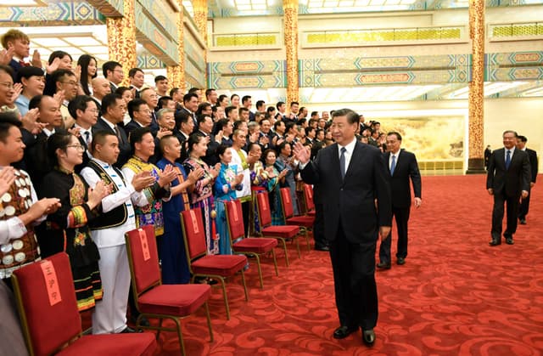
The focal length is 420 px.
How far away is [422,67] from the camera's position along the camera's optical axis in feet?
47.0

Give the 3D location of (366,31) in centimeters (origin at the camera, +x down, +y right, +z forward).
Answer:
(-518, 336, 1491)

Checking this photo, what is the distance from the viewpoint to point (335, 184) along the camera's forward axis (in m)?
2.62

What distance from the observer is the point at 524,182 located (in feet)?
16.5

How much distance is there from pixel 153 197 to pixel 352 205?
1.38 meters

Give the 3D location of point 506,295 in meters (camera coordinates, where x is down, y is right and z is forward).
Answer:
(0.92, 1.85, 3.31)

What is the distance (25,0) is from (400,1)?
48.4ft

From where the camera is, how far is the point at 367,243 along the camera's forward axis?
2539 millimetres

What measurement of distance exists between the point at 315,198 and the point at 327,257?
0.76 meters

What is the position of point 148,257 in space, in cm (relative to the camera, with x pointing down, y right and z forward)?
(46, -71, 243)

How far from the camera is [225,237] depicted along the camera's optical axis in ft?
13.6

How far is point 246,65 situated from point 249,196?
419 inches

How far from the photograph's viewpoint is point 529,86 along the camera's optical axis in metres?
16.2

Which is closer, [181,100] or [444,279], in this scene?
[444,279]

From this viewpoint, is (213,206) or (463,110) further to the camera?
(463,110)

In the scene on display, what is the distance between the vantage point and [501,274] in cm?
384

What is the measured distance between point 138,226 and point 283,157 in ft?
9.61

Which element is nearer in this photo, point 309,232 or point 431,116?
point 309,232

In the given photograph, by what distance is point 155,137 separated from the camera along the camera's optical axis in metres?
3.49

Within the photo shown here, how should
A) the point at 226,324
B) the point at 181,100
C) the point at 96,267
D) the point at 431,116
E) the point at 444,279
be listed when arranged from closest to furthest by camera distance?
the point at 96,267, the point at 226,324, the point at 444,279, the point at 181,100, the point at 431,116

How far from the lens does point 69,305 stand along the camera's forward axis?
71.1 inches

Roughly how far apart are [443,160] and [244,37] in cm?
977

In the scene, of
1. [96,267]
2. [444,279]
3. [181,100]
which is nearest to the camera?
[96,267]
